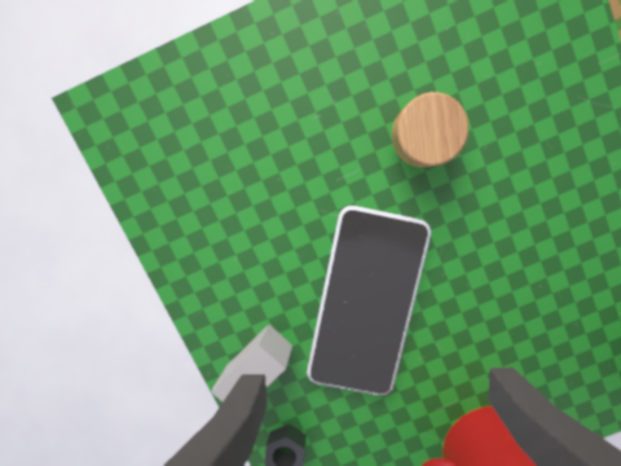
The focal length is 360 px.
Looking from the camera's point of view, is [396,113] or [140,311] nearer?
[396,113]

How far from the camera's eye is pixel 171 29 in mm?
271

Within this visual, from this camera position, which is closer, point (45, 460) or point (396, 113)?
point (396, 113)

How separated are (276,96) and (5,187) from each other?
0.22 meters

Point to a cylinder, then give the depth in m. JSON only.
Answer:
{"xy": [430, 130], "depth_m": 0.233}

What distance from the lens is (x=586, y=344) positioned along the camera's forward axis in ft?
0.91

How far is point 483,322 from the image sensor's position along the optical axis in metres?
0.28

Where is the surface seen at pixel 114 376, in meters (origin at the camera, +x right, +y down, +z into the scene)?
(-0.164, 0.121, 0.319)

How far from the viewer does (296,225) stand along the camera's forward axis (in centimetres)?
28.4

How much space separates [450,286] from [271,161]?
0.17m

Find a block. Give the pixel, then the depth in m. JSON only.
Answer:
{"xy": [256, 361], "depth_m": 0.265}

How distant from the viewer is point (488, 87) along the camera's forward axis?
0.836 feet

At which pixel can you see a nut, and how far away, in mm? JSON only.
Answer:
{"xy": [285, 439], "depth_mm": 295}

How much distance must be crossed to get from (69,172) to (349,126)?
0.722 ft

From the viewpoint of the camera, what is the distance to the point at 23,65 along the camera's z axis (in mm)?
285

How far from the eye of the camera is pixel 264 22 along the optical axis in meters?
0.26

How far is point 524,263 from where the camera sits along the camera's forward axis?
272 mm

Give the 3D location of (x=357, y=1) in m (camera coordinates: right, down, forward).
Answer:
(0.035, -0.167, 0.255)

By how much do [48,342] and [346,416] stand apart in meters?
0.26

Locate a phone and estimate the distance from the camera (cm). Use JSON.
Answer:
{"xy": [368, 299], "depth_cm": 28.0}

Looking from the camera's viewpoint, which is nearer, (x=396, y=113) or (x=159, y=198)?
(x=396, y=113)
